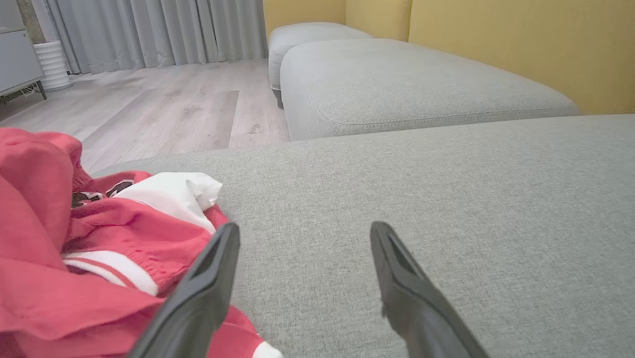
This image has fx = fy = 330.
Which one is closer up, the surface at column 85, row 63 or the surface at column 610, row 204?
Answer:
The surface at column 610, row 204 is closer to the camera.
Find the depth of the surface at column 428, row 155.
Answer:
I'd say 0.356 m.
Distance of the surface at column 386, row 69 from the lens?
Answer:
0.869 m from the camera.
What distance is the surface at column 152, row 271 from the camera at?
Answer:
It's 0.182 m away.
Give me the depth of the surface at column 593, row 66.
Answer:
The surface at column 593, row 66 sits about 0.706 m away.
